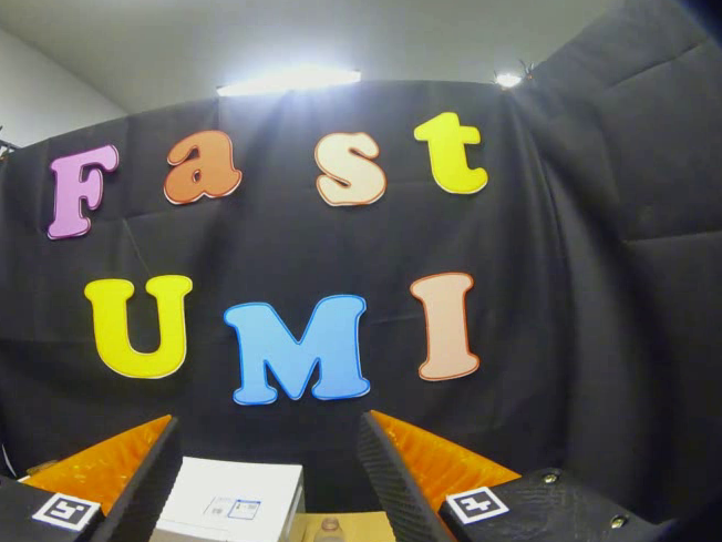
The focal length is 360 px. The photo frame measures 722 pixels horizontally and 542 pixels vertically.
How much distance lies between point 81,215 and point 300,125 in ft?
2.413

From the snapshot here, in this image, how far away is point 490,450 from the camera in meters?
0.844

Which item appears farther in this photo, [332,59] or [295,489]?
[332,59]

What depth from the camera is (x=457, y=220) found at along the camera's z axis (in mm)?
951

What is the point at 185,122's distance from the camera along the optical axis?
3.010 ft

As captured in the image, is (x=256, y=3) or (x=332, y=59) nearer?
(x=256, y=3)

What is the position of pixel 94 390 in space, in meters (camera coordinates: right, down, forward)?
(-0.706, 0.387, 0.721)

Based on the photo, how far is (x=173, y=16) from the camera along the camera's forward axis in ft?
4.745

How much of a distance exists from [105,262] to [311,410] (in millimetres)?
727

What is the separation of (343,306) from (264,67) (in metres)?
2.420

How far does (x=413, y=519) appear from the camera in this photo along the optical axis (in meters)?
0.085

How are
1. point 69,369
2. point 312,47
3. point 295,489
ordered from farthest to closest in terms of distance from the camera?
point 312,47, point 69,369, point 295,489

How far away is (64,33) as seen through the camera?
1140 millimetres

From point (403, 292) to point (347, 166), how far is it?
41.2 centimetres

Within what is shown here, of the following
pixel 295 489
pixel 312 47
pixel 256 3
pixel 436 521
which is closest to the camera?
pixel 436 521

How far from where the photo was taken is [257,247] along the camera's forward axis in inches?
34.62

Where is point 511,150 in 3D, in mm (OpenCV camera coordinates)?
(492, -412, 989)

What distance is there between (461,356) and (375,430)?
2.650 feet

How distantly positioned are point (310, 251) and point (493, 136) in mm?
713

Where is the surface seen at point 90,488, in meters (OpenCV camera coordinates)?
(-0.075, 0.078, 0.065)

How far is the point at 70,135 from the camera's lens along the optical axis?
2.705 ft

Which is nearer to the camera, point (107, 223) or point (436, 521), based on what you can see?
point (436, 521)

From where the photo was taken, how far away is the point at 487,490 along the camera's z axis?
3.24 inches
